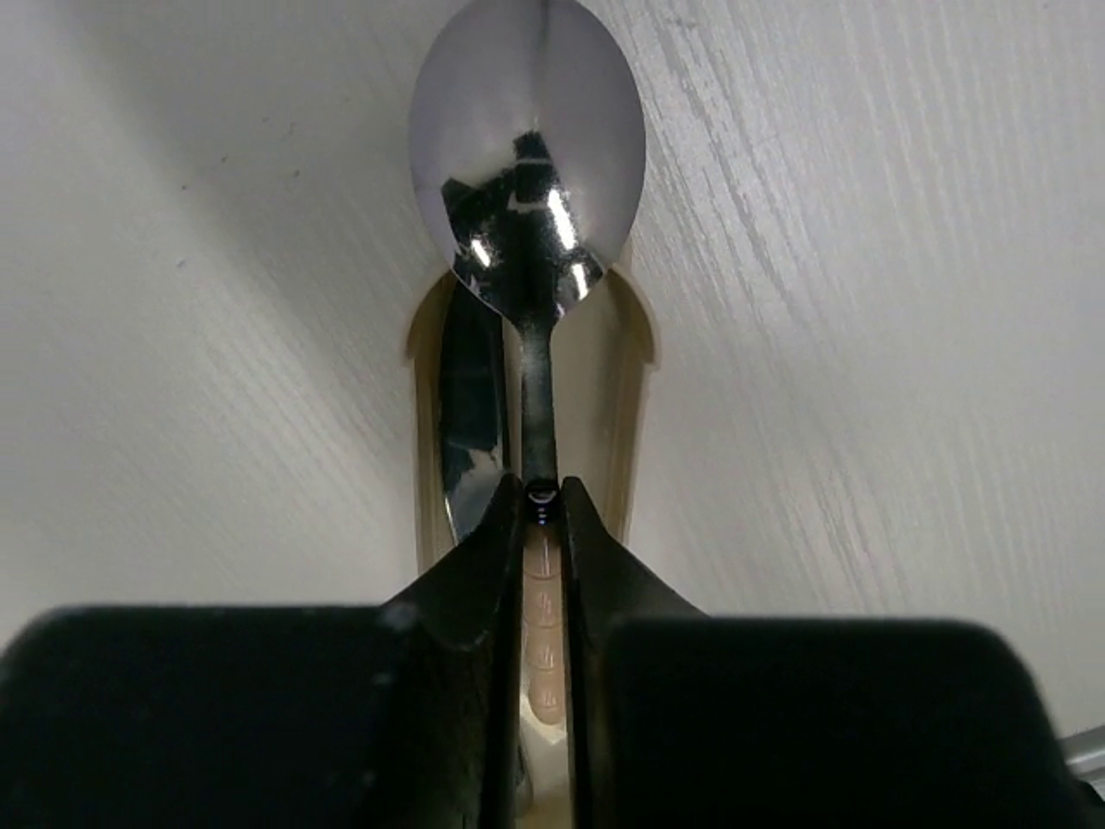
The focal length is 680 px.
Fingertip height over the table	15 mm
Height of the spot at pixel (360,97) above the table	0 mm
